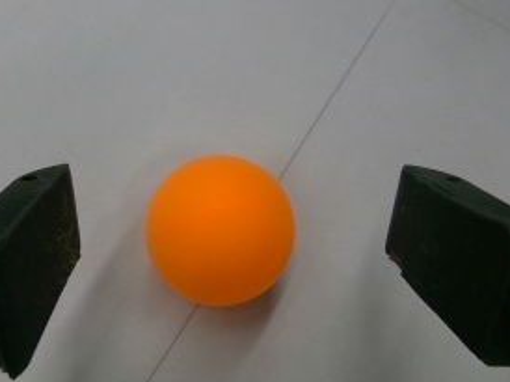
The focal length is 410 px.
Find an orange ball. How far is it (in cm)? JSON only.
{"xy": [220, 228], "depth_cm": 9.3}
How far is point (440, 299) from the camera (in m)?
0.09
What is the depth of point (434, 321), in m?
0.13
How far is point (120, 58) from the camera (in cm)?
14.9
